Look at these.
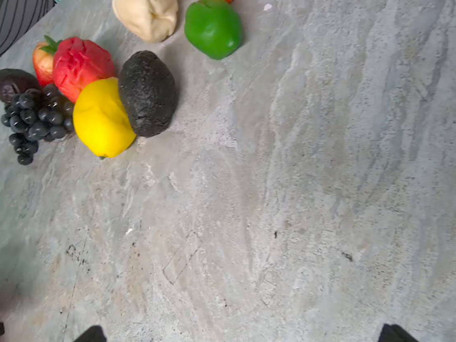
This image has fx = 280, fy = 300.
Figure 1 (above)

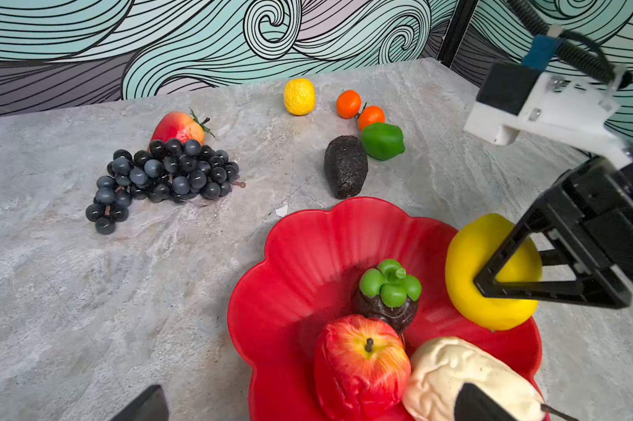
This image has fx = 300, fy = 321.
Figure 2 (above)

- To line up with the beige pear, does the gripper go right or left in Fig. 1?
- left
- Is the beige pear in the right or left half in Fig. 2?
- right
